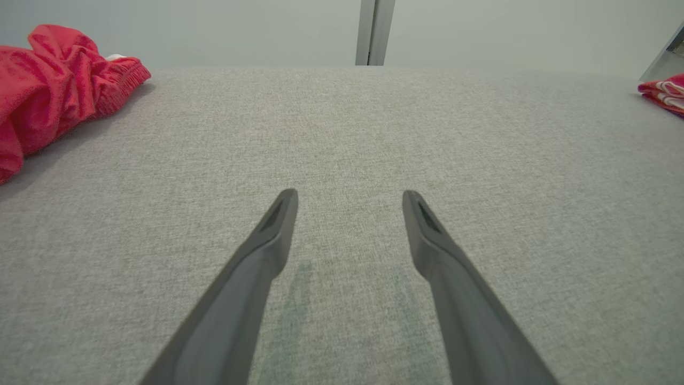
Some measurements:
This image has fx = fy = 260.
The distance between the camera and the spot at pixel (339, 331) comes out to 114mm.
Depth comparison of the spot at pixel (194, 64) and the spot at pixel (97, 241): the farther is the spot at pixel (194, 64).
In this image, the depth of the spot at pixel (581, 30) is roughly 704mm.
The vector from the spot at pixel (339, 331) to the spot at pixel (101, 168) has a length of 188mm.
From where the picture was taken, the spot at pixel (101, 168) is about 171mm away.
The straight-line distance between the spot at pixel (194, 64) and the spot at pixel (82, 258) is 590mm.
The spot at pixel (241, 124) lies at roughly 214mm from the camera.
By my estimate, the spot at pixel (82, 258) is 127mm from the camera.
